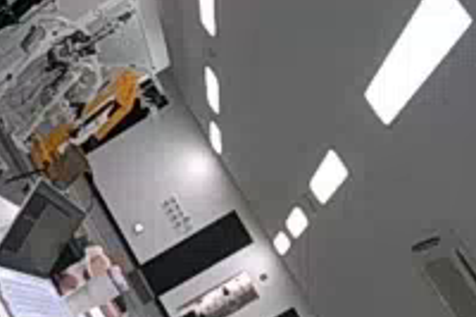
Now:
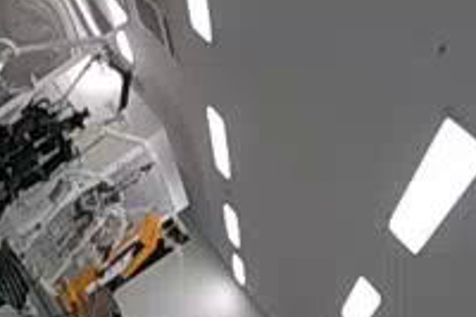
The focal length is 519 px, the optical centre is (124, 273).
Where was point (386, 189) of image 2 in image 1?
[368, 56]
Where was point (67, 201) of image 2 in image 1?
[40, 51]
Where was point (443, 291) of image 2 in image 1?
[406, 166]
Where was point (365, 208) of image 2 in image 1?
[345, 76]
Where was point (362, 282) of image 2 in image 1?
[332, 155]
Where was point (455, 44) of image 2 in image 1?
out of view
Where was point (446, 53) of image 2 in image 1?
out of view
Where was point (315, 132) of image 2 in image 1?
out of view
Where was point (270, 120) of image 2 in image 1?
out of view
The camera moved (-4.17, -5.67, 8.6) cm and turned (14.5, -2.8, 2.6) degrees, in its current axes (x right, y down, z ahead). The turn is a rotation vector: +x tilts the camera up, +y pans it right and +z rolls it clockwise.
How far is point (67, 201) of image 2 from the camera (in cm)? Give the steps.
Match in image 1: (40, 51)
Lens distortion: small
Without the rotation = (40, 51) rotated by (-14.5, 2.8, -2.6) degrees = (64, 198)
Parallax in x = 64 - 67 = -3 px, too small to triangulate
Estimated depth ~ 492.6 cm
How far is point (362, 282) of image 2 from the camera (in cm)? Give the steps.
Match in image 1: (332, 155)
Lens distortion: small
Without the rotation = (332, 155) rotated by (-14.5, 2.8, -2.6) degrees = (353, 278)
Parallax in x = 353 - 362 = -9 px, too small to triangulate
Estimated depth ~ 466.8 cm
